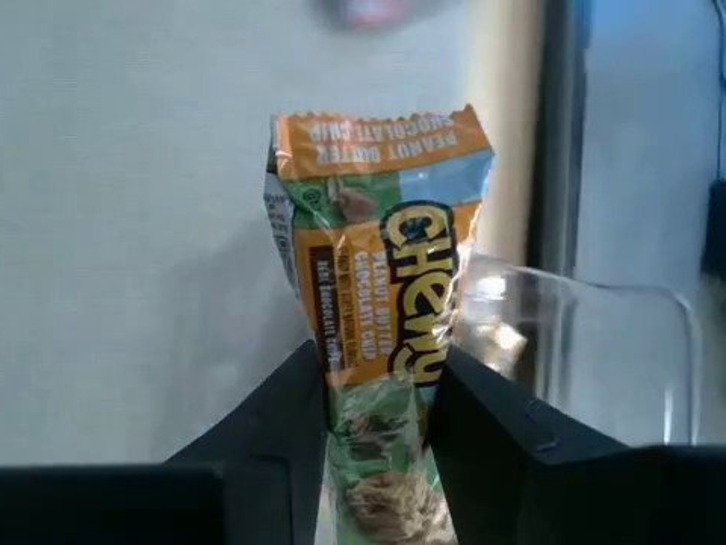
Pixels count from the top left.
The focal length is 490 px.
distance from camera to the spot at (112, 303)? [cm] 20.1 cm
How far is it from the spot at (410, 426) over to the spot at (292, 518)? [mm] 30 mm
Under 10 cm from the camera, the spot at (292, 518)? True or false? true
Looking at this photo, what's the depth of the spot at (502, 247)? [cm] 34.2 cm
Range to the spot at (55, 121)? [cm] 18.9 cm
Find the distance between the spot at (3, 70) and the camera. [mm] 179 mm
